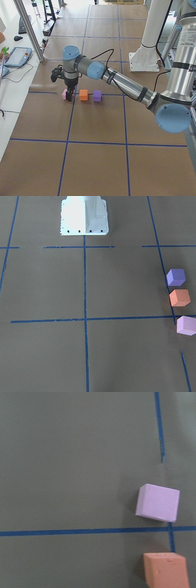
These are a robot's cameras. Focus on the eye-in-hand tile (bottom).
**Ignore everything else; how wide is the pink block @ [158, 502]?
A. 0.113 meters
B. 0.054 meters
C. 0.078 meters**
C

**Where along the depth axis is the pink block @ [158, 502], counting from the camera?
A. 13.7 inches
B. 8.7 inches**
A

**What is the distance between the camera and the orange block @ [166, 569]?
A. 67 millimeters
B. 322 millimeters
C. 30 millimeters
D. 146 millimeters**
B

